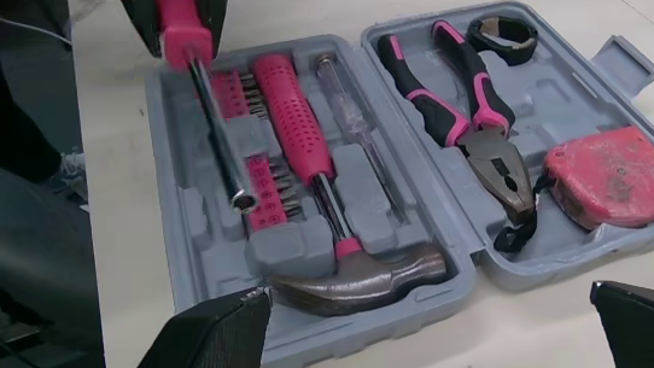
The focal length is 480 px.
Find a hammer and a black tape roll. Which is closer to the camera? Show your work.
Hammer: at (365, 282), depth: about 19.9 cm
Black tape roll: at (514, 30), depth: about 32.0 cm
Depths: 19.9 < 32.0
Closer to the camera: hammer
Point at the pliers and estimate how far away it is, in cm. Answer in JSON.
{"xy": [496, 162], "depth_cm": 24.4}
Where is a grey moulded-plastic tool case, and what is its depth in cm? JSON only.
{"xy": [566, 97], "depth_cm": 27.9}
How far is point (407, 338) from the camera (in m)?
0.204
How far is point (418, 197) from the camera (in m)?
0.229
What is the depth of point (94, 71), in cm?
30.5
